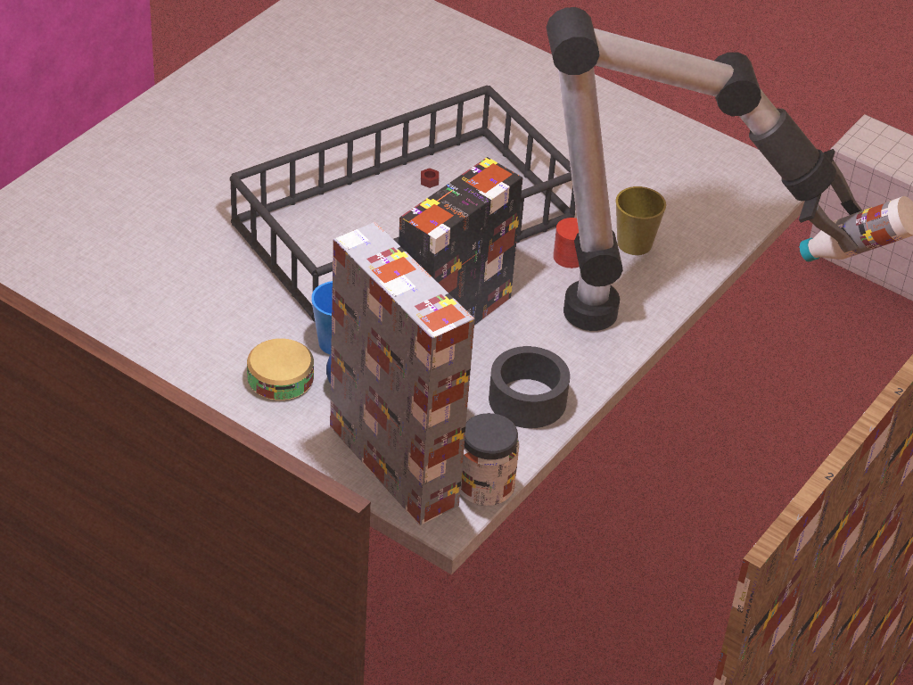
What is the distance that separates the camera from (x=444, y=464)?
236.8 cm

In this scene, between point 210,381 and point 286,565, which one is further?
point 210,381

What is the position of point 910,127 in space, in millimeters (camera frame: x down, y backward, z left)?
(-451, -4219, -952)

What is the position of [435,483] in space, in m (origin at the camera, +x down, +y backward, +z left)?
(0.167, -2.382, 0.025)

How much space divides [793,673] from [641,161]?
0.849 metres

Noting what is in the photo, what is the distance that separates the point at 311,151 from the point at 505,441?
607 millimetres

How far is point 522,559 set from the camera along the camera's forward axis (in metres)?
3.305

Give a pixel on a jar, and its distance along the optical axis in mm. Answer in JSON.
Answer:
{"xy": [489, 459], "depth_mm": 2387}

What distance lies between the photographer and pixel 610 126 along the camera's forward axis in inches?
118.42

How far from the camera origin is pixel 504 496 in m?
2.438

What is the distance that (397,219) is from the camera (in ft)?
9.267

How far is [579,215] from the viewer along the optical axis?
101.06 inches

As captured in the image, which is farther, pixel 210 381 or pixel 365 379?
pixel 210 381

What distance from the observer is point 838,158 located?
147.02 inches

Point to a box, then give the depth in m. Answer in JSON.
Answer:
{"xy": [399, 371], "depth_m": 2.300}

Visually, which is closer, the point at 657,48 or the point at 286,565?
the point at 286,565

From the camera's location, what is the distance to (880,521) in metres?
2.463

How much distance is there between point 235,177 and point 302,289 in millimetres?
179

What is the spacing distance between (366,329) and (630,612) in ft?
3.554
